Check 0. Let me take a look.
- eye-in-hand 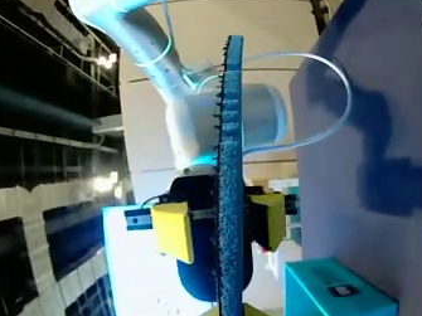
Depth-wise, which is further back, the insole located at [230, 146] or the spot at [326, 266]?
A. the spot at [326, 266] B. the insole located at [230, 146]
A.

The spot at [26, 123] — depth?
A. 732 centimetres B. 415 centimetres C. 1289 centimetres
B.

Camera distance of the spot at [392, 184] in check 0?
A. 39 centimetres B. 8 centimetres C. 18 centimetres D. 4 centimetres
A.

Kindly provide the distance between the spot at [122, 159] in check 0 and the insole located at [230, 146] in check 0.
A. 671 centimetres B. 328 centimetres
A.

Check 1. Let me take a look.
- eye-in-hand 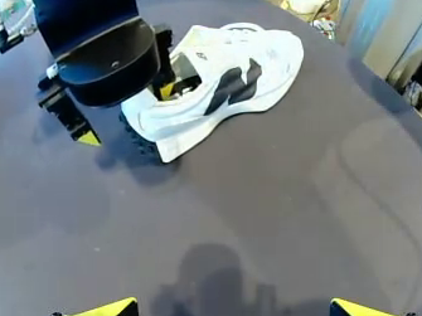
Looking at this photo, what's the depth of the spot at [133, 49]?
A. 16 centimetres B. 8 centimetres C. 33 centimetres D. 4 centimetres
A.

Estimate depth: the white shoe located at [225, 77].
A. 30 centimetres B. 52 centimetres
A.

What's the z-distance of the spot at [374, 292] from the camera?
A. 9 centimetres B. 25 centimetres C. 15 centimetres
B.

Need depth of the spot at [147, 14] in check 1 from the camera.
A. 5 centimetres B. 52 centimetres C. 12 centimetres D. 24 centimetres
B.

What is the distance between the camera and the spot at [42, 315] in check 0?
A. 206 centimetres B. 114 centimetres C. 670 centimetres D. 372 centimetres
D.

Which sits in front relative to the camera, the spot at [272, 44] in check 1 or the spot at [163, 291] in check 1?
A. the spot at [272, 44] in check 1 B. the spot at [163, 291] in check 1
B.

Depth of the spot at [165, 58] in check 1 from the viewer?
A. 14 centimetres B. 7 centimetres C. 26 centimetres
C.

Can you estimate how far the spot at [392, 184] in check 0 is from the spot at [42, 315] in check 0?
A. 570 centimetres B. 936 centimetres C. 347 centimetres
A.

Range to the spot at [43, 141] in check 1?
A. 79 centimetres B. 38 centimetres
B.

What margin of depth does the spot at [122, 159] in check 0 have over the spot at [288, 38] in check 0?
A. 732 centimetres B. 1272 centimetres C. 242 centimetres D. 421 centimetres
D.

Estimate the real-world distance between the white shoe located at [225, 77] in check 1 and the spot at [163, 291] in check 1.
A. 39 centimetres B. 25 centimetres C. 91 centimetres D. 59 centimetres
B.

